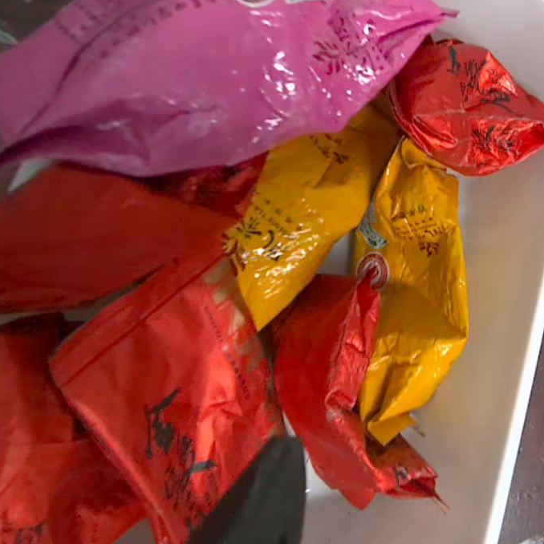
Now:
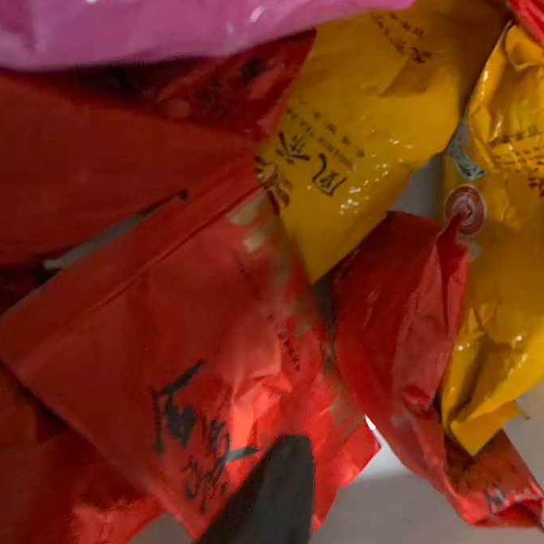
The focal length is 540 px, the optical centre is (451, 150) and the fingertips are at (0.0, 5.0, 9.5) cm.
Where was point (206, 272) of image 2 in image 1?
[185, 319]
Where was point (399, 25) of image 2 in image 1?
[324, 136]
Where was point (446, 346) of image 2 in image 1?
[364, 364]
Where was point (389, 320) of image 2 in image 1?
[322, 347]
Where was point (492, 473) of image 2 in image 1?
[397, 457]
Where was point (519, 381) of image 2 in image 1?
[416, 387]
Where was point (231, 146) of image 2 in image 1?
[220, 223]
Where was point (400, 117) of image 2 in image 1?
[327, 202]
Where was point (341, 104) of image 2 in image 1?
[285, 194]
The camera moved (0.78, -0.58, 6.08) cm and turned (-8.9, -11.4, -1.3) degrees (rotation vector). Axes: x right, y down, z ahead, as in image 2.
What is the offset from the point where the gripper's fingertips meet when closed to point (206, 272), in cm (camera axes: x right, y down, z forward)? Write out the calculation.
Same point in image 1: (185, 319)
Lens distortion: small
Corrected for the turn = (185, 319) rotated by (8.9, 11.4, 1.3) degrees = (312, 217)
Disparity in x = 312 - 206 = 106 px
Pixels from centre = 312 - 451 = -139 px
Depth = (focal length · move right - pixels from centre · move ahead) / disparity = (540 · 0.78 - (-139) · 6.08) / 106 = (421.2 - (-845.12)) / 106 = 1266.32 / 106 = 11.9 cm
Right of the camera ≈ -5.4 cm
Down from the camera ≈ 2.5 cm
Offset = (right, down, depth) - fingertips = (-5.4, 2.5, 11.9) - (0.0, 5.0, 9.5) = (-5.4, -2.5, 2.4) cm
Would the fingertips close on that exact spot? no
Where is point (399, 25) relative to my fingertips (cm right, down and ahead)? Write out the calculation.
Same point in image 1: (324, 136)
Lens distortion: small
Corrected for the turn = (324, 136) rotated by (8.9, 11.4, 1.3) degrees = (434, 51)
Disparity in x = 434 - 399 = 35 px
Pixels from centre = 434 - 451 = -17 px
Depth = (focal length · move right - pixels from centre · move ahead) / disparity = (540 · 0.78 - (-17) · 6.08) / 35 = (421.2 - (-103.36)) / 35 = 524.56 / 35 = 15.0 cm
Right of the camera ≈ -1.5 cm
Down from the camera ≈ -3.3 cm
Offset = (right, down, depth) - fingertips = (-1.5, -3.3, 15.0) - (0.0, 5.0, 9.5) = (-1.5, -8.3, 5.5) cm
Would the fingertips close on that exact spot? no
